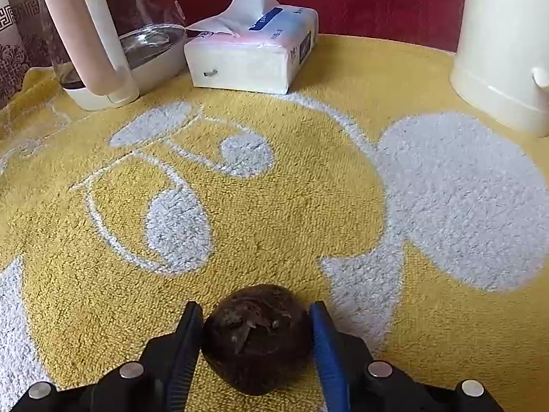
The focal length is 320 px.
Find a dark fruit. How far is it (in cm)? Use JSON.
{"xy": [257, 343], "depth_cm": 10.2}
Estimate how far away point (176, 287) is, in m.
0.145
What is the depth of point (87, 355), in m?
0.128
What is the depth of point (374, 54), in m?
0.277
